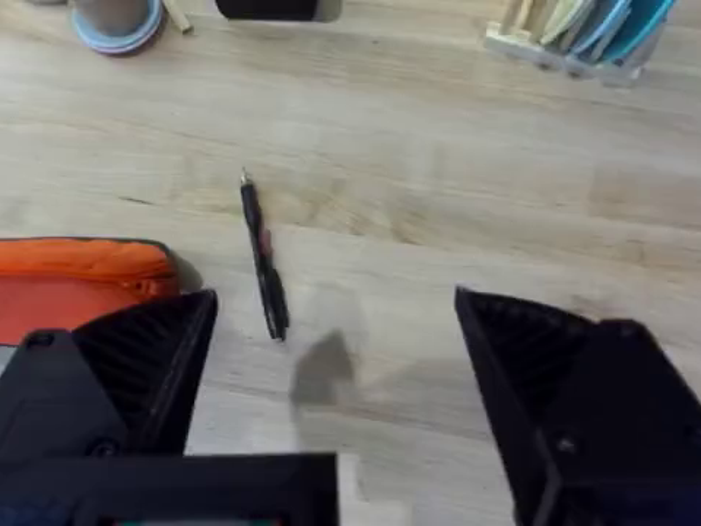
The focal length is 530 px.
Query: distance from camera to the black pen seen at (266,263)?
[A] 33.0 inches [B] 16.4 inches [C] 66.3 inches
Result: B
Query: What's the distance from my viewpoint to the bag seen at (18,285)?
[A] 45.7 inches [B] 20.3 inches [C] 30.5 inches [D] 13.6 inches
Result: D
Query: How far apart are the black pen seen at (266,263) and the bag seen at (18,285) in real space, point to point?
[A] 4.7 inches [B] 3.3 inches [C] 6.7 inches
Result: C
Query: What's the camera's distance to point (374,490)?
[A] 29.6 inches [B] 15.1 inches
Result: B
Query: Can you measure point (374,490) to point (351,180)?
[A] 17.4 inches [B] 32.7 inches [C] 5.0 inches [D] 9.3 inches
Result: D
